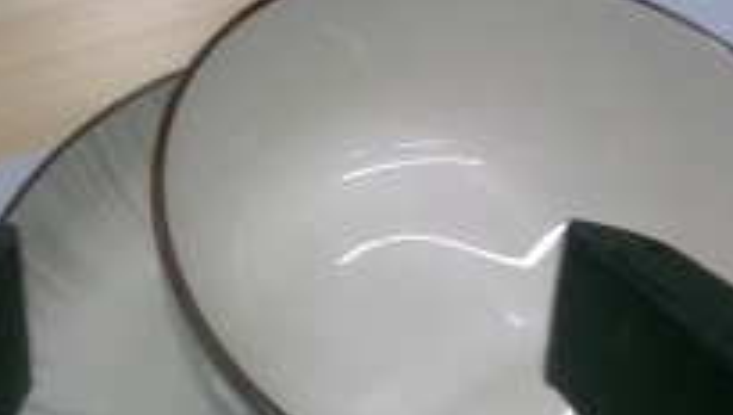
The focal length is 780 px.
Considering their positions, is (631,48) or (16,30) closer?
(631,48)

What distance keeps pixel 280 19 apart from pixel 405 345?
0.081 m

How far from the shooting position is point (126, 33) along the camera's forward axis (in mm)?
268

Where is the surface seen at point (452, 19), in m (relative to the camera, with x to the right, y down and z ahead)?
(0.016, -0.037, 0.162)

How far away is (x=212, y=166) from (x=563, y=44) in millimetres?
75

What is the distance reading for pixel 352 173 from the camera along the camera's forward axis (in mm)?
172

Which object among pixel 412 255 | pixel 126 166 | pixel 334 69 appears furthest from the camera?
pixel 412 255

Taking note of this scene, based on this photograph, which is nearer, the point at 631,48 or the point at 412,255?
the point at 631,48

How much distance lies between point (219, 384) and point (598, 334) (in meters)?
0.046

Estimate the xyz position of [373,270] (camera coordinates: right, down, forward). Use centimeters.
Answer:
(0.1, 1.5, 19.3)

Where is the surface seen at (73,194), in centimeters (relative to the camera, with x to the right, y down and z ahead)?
(-6.5, -0.3, 16.3)

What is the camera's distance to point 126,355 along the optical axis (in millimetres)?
162

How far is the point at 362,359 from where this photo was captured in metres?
0.180

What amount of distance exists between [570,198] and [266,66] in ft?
0.240

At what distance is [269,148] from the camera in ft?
0.496

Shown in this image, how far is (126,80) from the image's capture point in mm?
256

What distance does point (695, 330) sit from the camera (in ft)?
0.257

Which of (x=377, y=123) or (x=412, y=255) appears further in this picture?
(x=412, y=255)

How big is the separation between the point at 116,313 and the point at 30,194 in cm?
3.2

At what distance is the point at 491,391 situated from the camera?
0.183 m

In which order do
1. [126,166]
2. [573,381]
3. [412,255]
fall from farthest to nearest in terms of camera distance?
[412,255], [126,166], [573,381]

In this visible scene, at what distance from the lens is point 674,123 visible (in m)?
0.162

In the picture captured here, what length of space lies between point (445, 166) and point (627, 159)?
36 mm
